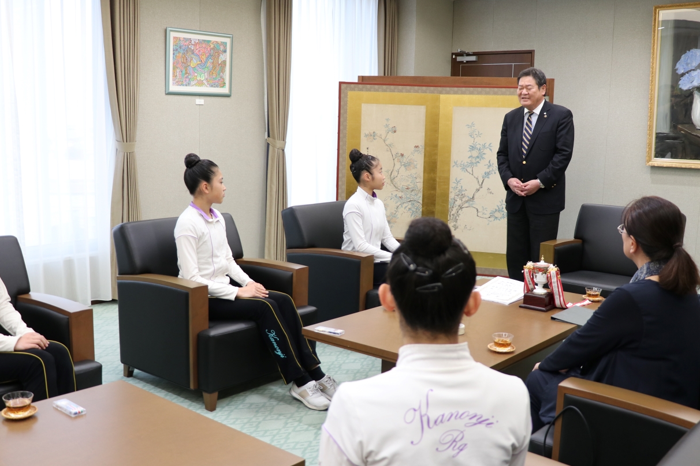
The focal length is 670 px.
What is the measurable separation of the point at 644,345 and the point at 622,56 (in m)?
5.36

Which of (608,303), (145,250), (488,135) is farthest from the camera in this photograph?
(488,135)

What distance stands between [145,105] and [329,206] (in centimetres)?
184

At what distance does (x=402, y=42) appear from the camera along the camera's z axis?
294 inches

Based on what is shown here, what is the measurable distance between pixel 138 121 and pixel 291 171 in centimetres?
168

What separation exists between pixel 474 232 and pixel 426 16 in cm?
274

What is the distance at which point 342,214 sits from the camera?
15.3ft

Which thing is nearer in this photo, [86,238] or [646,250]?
[646,250]

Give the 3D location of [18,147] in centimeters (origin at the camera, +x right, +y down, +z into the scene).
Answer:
(-227, -59, 465)

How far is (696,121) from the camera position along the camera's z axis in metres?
6.25

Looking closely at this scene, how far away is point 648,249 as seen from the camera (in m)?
2.19

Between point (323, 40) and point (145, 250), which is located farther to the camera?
point (323, 40)

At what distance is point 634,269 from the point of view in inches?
186

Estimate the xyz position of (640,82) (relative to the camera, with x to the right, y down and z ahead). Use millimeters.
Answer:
(2848, -1473, 6591)

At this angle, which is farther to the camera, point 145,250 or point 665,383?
point 145,250

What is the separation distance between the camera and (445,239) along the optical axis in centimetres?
119

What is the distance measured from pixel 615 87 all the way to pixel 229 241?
15.1 feet

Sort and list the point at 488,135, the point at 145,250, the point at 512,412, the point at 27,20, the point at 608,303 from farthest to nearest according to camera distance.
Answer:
the point at 488,135, the point at 27,20, the point at 145,250, the point at 608,303, the point at 512,412

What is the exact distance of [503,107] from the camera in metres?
5.87

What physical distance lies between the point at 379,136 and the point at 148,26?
2.16 metres

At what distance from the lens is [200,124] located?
580 centimetres

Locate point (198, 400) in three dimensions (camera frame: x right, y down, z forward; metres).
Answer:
(-0.78, 0.87, 3.49)

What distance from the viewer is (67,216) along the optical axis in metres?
4.99
